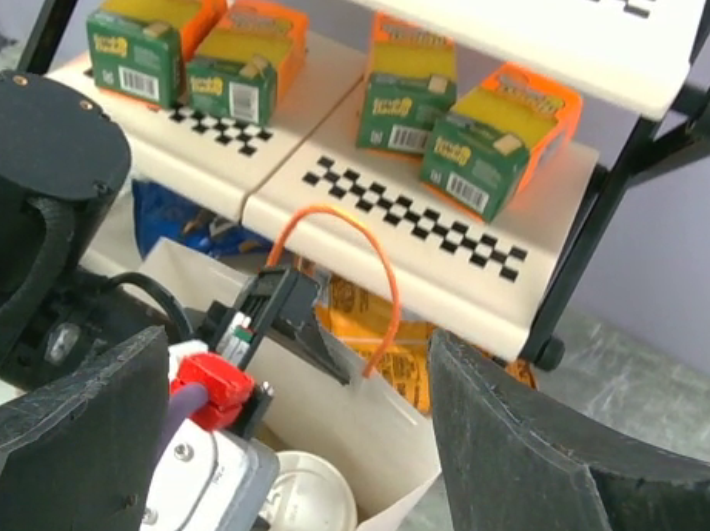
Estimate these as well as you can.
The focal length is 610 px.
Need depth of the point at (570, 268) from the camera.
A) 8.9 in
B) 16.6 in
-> B) 16.6 in
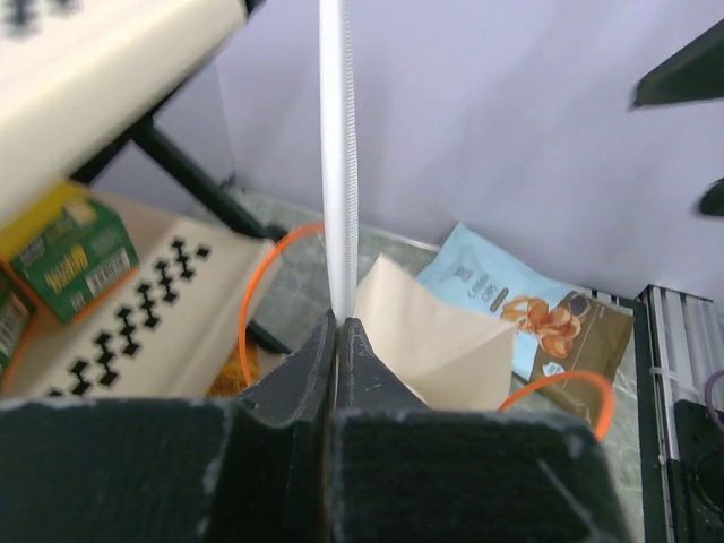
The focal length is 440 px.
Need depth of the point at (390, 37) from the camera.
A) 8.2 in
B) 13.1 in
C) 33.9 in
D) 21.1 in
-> D) 21.1 in
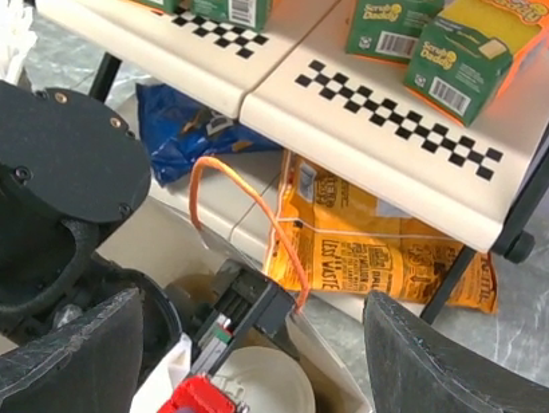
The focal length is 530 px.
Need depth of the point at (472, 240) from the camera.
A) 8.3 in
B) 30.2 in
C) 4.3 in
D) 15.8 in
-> D) 15.8 in
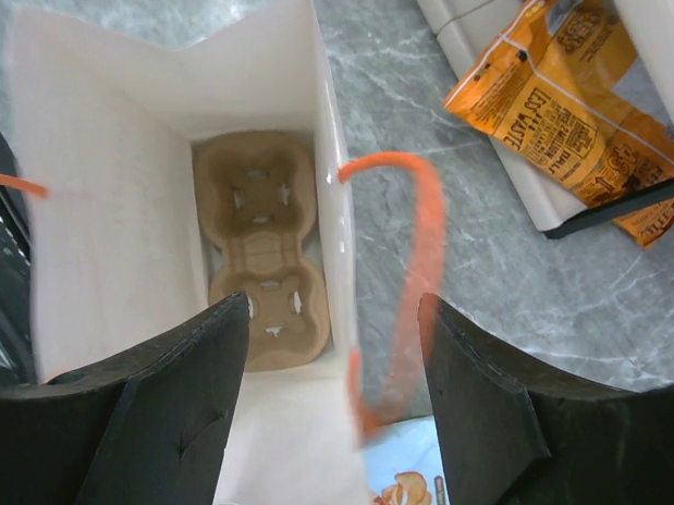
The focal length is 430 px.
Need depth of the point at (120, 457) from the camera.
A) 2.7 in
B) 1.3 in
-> A) 2.7 in
